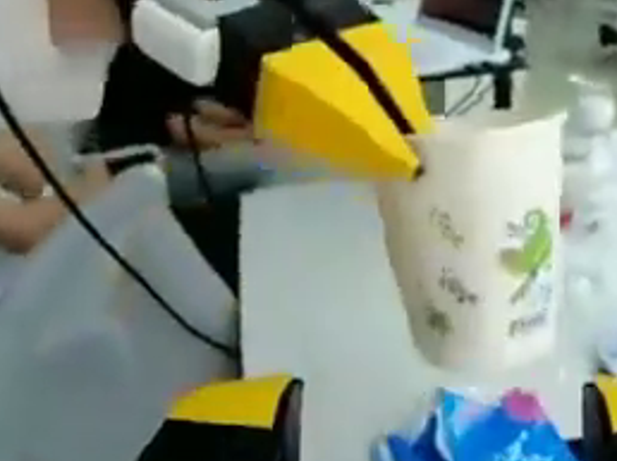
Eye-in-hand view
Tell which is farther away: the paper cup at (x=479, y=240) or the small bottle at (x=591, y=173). The small bottle.
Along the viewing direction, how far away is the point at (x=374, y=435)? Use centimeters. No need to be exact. 32 cm.
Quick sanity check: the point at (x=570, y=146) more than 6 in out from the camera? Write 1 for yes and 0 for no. 1
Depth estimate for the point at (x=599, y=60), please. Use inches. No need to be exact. 143 in.
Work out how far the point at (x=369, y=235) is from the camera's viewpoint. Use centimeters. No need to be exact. 55 cm.
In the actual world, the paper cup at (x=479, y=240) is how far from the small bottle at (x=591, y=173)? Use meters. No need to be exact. 0.27 m.
